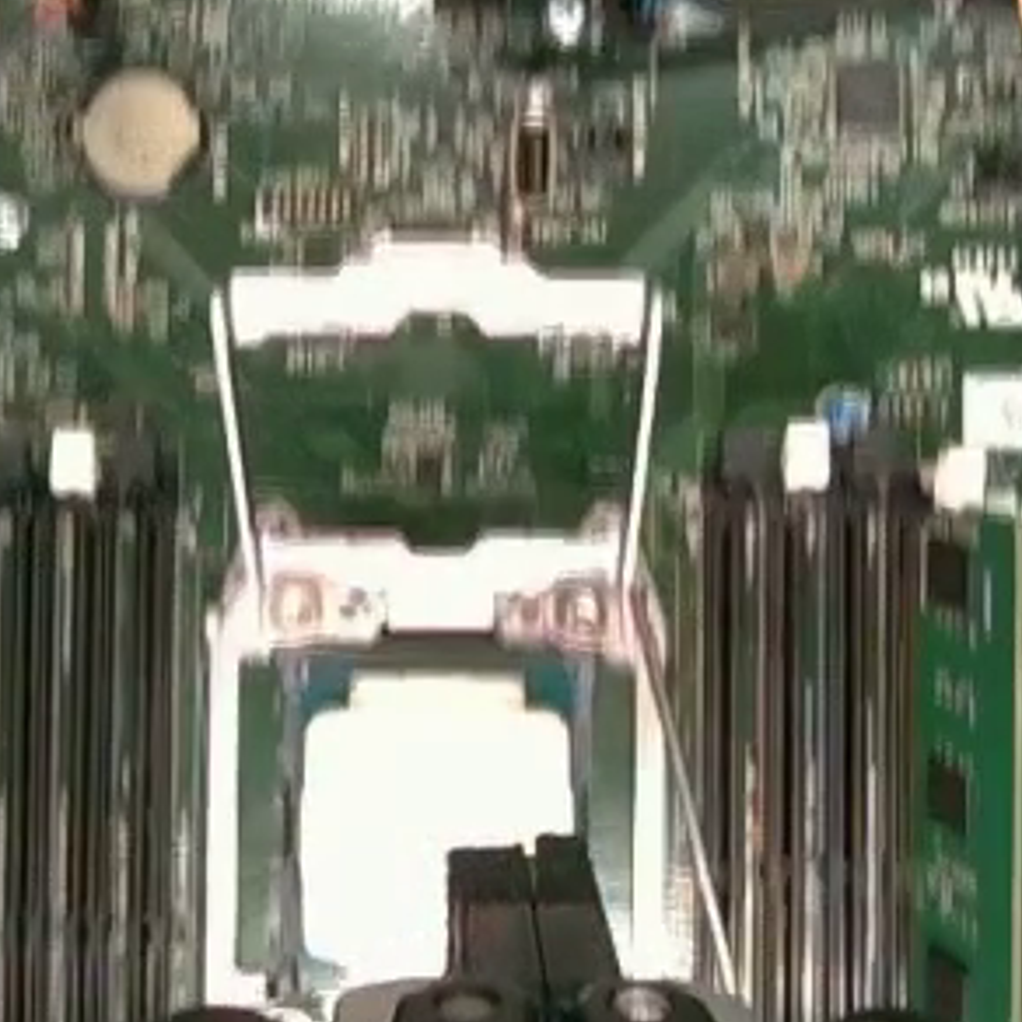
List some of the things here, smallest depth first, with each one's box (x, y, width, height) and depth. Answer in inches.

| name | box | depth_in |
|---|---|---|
| black ram slot | [682, 476, 81, 486] | 8.9 |
| black ram slot | [126, 490, 63, 528] | 9.0 |

